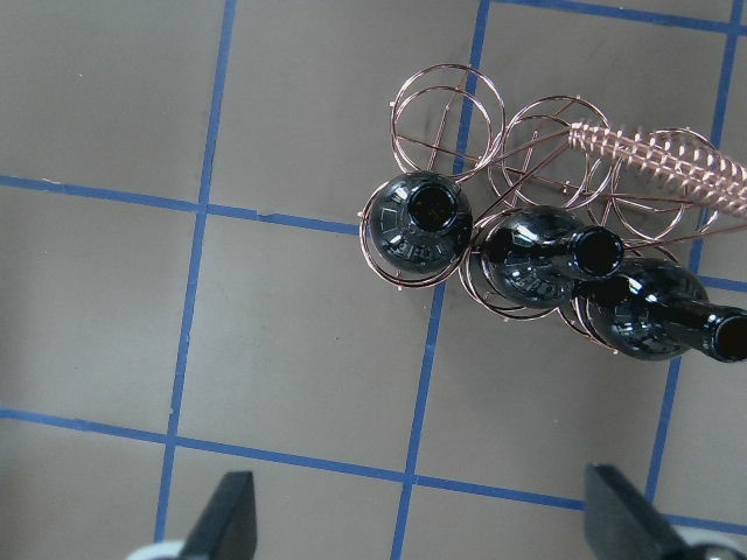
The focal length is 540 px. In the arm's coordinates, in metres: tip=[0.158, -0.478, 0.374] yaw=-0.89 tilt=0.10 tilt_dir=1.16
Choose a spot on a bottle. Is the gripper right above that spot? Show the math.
Bottle: at (540, 251)
Spot straight below the gripper: (407, 337)
Gap right in the image ~ 0.081 m
Gap up in the image ~ 0.075 m
Image right, in the arm's axes = (cos(yaw), sin(yaw)) = (cos(-0.89), sin(-0.89)) = (0.629, -0.777)
Image up, in the arm's axes = (-sin(yaw), cos(yaw)) = (0.777, 0.629)
Move = gap right * image right + gap up * image up = 0.081 * (0.629, -0.777) + 0.075 * (0.777, 0.629) = (0.109, -0.016) m
New position = tip + move = (0.158, -0.478) + (0.109, -0.016) = (0.267, -0.494) m
Length of the move = sqrt(0.109**2 + (-0.016)**2) = 0.110 m
Lined up (within 0.02 m)? 0.110 >= 0.02, so no
